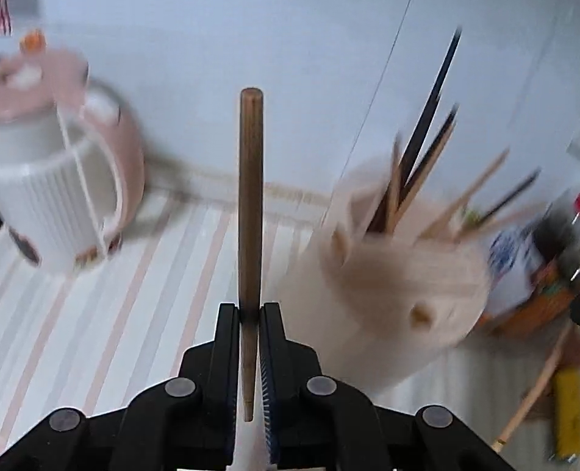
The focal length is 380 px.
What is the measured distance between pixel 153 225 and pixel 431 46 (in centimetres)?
36.0

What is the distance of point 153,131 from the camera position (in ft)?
1.312

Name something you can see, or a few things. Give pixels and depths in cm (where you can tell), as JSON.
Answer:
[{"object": "ribbed pink-lidded jug", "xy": [54, 192], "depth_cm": 27.3}, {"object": "darker brown stick", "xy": [250, 192]}, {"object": "holder", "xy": [390, 272], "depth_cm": 23.1}, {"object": "bench", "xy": [133, 265], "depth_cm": 38.9}]

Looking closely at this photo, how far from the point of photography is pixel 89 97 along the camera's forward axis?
9.25 inches

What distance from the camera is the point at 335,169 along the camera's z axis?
0.413m

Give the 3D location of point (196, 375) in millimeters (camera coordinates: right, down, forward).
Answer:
(-22, 35, 85)

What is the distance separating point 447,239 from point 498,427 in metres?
0.292

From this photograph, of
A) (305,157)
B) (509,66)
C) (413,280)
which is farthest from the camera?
(305,157)

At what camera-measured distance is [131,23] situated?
290 mm

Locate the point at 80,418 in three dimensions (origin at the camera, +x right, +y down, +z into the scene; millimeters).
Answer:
(-41, 38, 60)

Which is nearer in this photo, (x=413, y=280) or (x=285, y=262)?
(x=413, y=280)

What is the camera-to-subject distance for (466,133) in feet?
1.124

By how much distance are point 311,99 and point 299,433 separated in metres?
0.325

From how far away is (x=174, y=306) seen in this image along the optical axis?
374 mm

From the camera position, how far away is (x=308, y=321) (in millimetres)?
247

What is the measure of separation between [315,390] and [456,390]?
390 mm

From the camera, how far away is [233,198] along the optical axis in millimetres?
460

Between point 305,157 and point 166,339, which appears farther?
point 305,157
